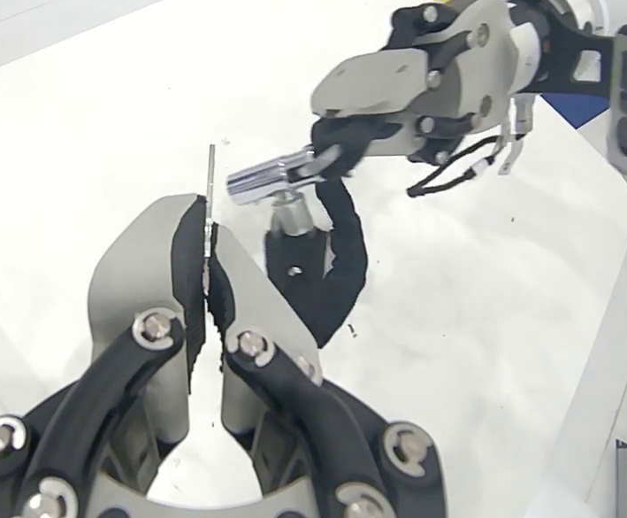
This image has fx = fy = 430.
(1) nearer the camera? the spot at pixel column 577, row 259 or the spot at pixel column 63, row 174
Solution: the spot at pixel column 63, row 174
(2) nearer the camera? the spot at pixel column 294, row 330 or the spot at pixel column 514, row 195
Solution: the spot at pixel column 294, row 330
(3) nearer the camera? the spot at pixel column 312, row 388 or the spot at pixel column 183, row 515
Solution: the spot at pixel column 183, row 515
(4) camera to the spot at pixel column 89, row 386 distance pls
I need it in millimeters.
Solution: 72 mm
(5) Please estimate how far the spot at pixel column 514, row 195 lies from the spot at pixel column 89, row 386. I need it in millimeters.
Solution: 572 mm
